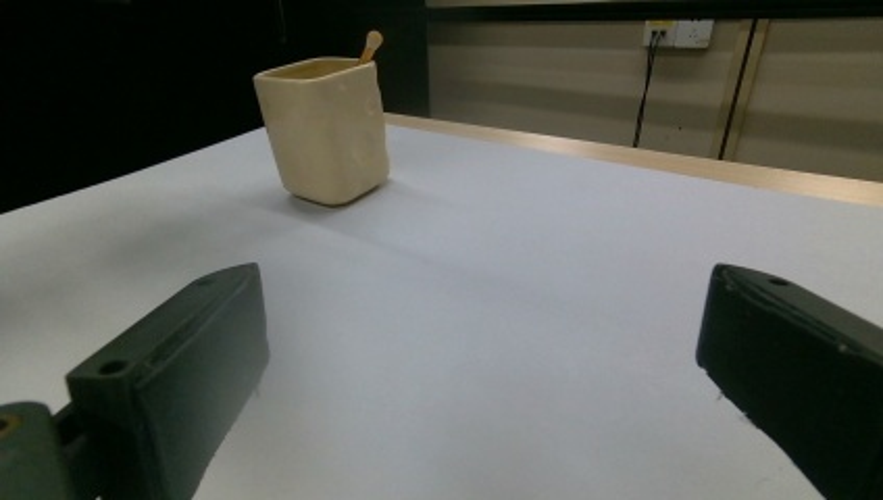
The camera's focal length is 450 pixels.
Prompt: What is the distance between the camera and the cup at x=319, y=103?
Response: 13.7 inches

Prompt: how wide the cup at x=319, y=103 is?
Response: 3.9 inches

